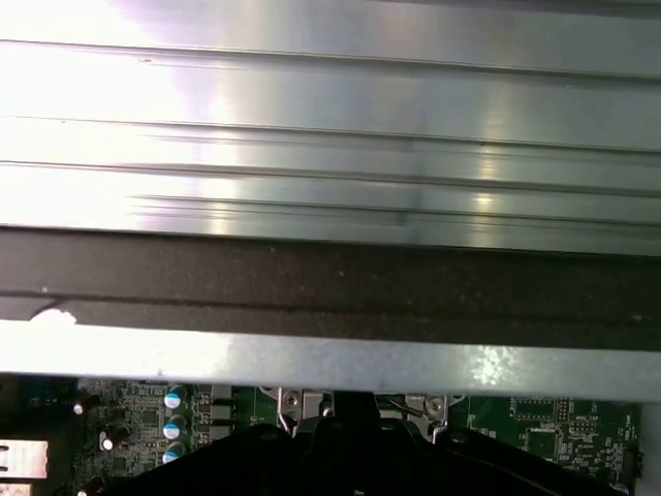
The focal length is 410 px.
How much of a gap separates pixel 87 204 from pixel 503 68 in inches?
9.52

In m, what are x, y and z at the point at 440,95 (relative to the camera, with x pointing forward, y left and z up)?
(0.223, -0.061, 0.088)

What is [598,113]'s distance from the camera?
22.4cm

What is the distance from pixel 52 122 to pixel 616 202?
322 mm

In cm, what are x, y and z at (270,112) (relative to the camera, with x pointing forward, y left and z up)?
(22.3, 3.2, 7.8)

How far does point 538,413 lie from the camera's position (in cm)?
20.5

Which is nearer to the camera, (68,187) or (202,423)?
(202,423)

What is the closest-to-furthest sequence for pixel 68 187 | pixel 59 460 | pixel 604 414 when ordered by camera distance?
1. pixel 59 460
2. pixel 604 414
3. pixel 68 187

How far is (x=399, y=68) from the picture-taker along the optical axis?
221mm

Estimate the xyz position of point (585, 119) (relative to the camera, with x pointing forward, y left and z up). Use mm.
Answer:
(225, -143, 76)

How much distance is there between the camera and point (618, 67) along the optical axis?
0.722 ft

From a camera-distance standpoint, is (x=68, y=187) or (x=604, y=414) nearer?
(x=604, y=414)

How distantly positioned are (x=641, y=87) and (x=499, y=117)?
0.260 ft

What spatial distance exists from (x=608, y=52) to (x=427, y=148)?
109mm

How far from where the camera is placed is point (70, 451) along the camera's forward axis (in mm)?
193

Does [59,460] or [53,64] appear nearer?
[59,460]

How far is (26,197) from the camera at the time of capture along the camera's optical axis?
0.736ft

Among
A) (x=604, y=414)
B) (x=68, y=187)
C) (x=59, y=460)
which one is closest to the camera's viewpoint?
(x=59, y=460)

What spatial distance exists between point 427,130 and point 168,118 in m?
0.14

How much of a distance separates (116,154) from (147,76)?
0.04 m

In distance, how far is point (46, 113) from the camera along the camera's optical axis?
0.22 m

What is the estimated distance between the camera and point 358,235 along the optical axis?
235 millimetres

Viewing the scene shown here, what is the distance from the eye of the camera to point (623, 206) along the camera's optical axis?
0.24 metres
